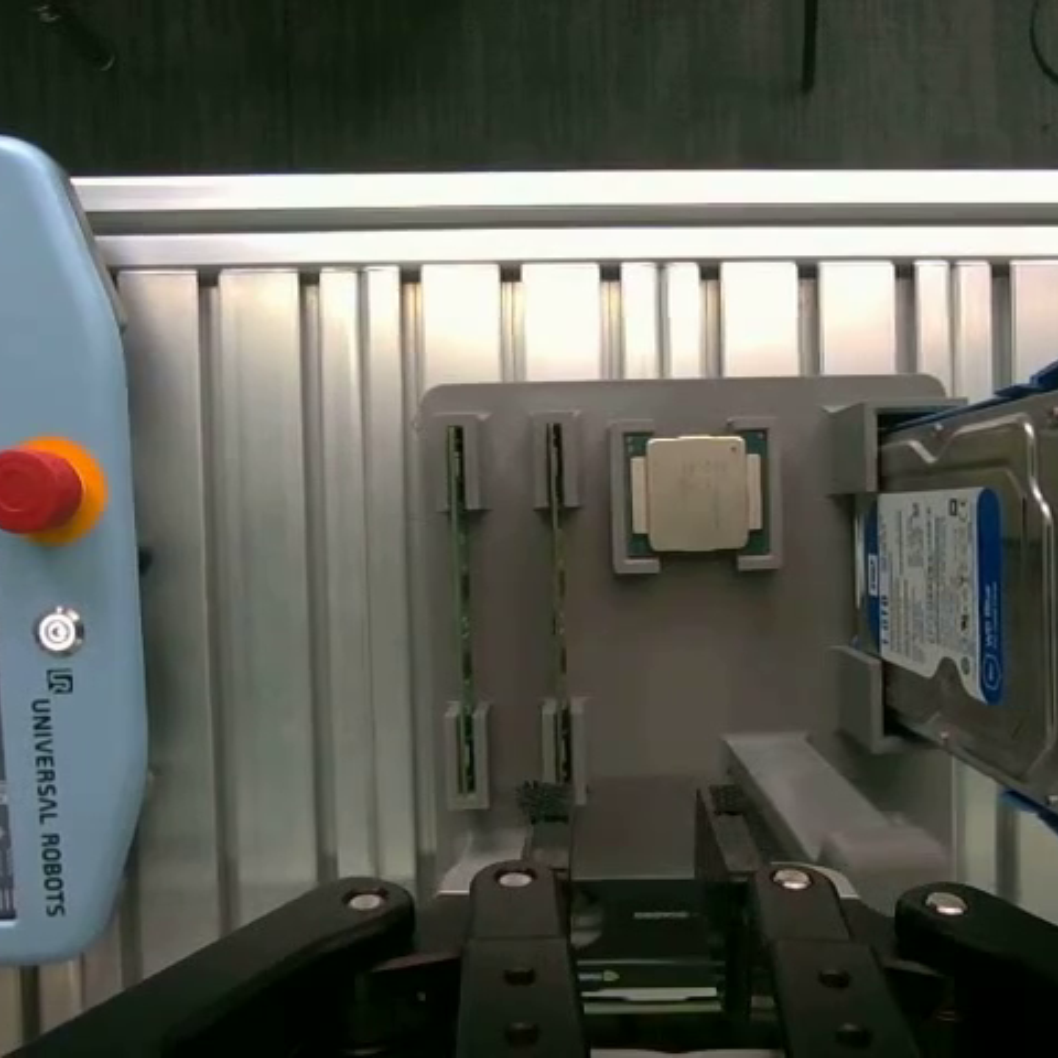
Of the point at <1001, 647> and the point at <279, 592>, the point at <279, 592> is lower.
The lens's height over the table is 34.9 centimetres.
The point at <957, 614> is 10.1 centimetres above the table.
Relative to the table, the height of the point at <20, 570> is 3.8 centimetres.
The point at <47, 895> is 3.4 centimetres above the table.
